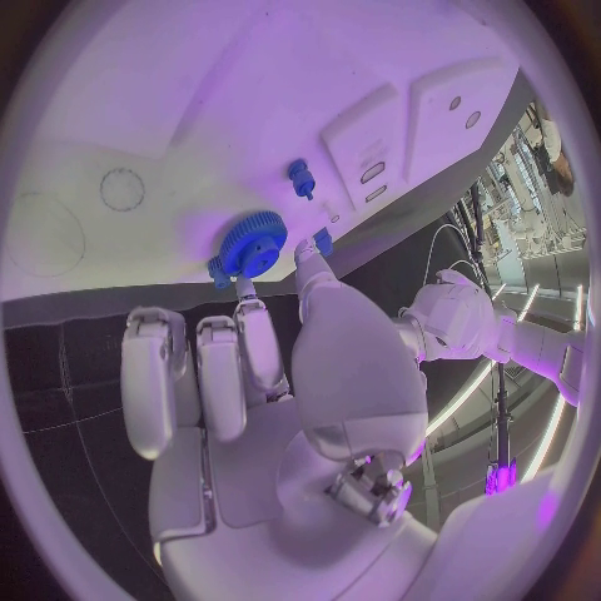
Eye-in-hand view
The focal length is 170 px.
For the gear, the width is 4.2 centimeters.
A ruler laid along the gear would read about 5.8 centimeters.
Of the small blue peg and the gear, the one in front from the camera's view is the small blue peg.
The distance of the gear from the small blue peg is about 5.6 centimeters.
